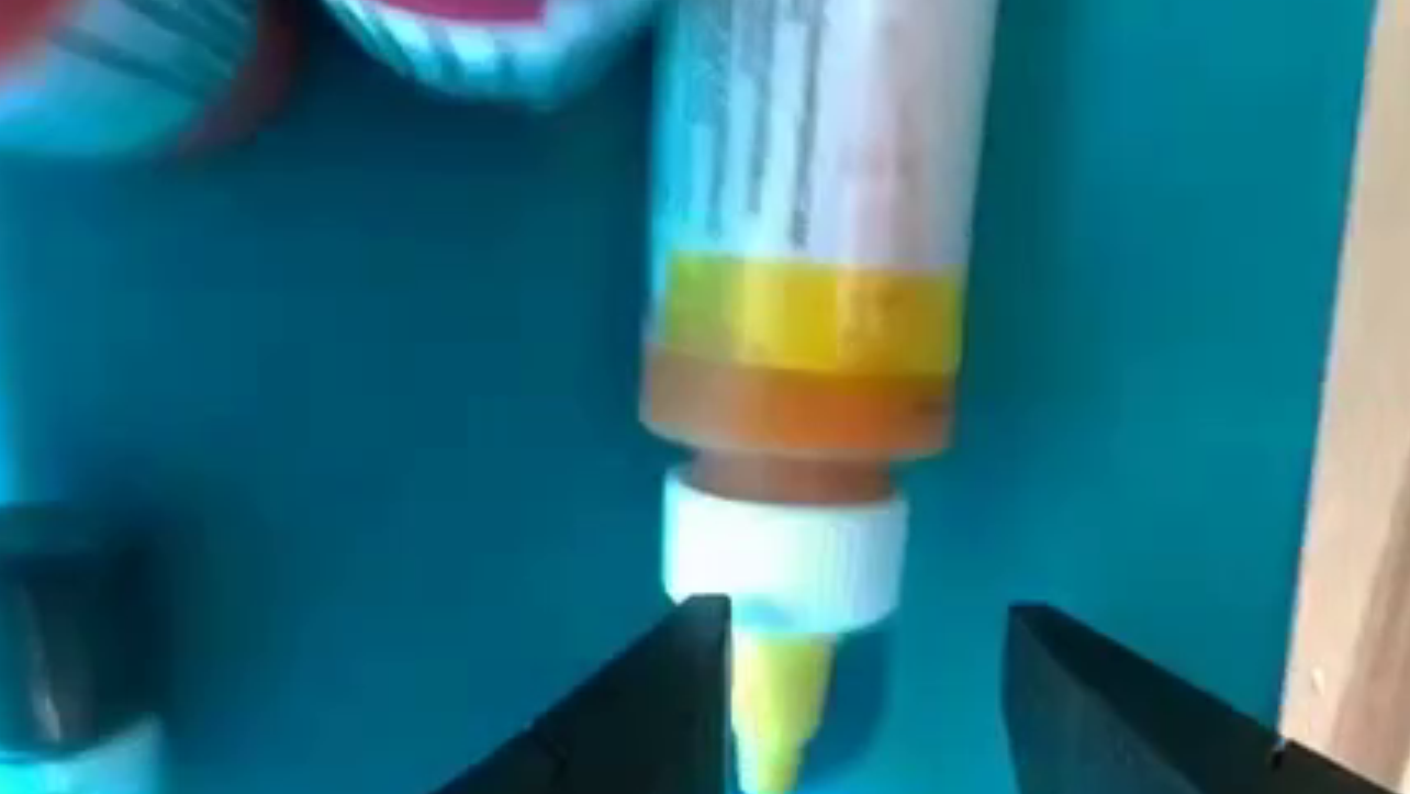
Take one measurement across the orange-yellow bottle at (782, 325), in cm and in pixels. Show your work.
Actual size ~ 3.2 cm
Edge pixels: (645, 311), (963, 344)
Apparent size = sqrt((963 - 645)**2 + (344 - 311)**2) = 320 px
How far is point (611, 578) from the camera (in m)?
0.129
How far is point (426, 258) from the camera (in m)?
0.116
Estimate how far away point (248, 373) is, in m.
0.115
